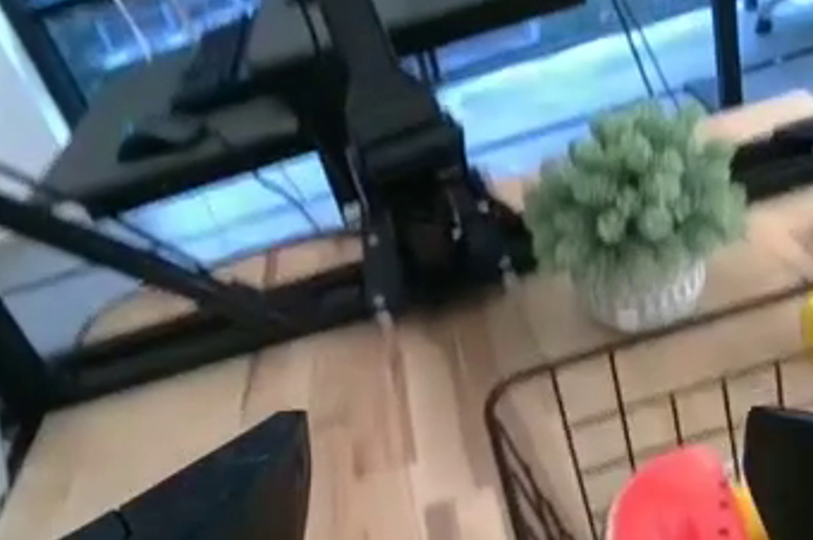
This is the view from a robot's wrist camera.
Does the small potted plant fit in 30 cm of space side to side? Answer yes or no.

Yes

